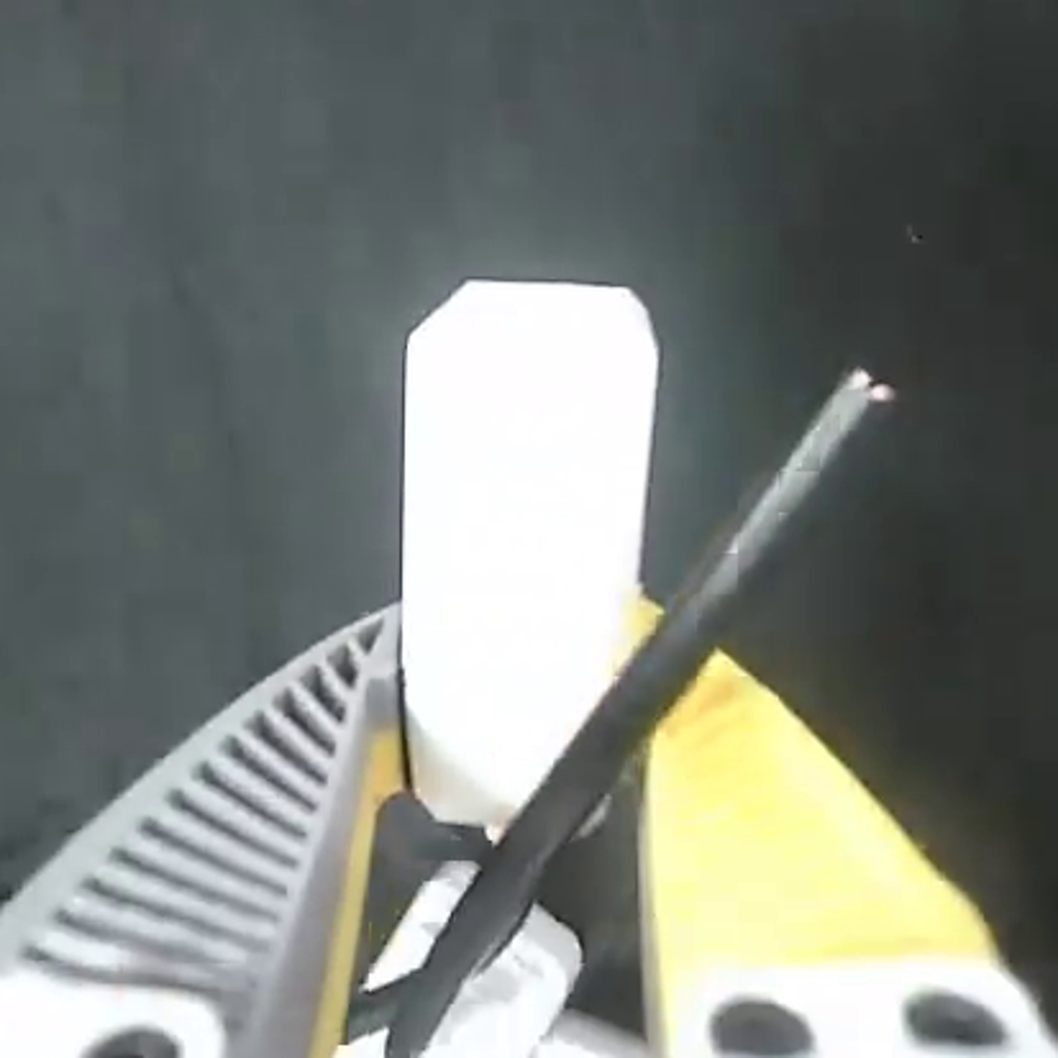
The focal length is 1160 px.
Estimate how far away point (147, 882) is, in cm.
8.7
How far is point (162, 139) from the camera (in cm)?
21.5
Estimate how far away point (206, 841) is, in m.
0.091
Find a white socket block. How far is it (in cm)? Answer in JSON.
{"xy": [529, 375], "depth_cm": 10.6}
